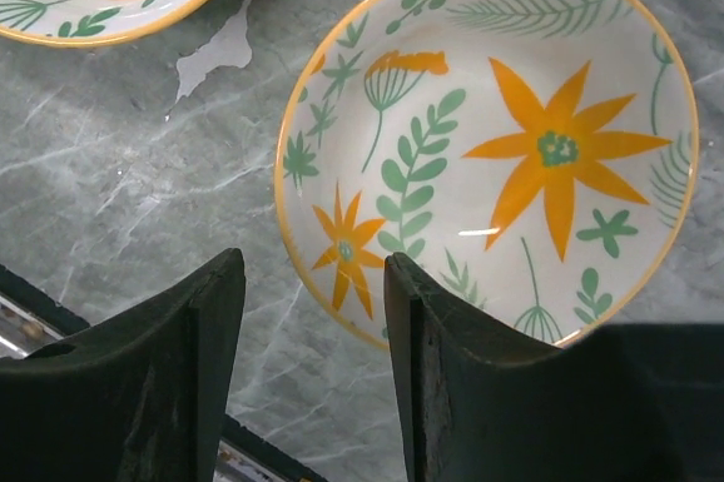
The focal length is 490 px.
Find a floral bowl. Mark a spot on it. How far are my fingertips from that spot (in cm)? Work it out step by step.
Where the fingertips would meet: pixel (322, 256), depth ≈ 14.9 cm
Floral bowl: pixel (489, 125), depth ≈ 18.0 cm
Forward = object depth − fingertip depth = 18.0 − 14.9 = 3.1 cm
Right of the fingertips ≈ 6.0 cm
Down from the fingertips ≈ -4.4 cm
Straight-line distance = √(forward² + right² + down²) = √(3.1² + 6.0² + (-4.4)²) = 8.1 cm
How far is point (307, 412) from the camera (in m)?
0.223
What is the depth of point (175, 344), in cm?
7.9
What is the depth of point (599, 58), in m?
0.145
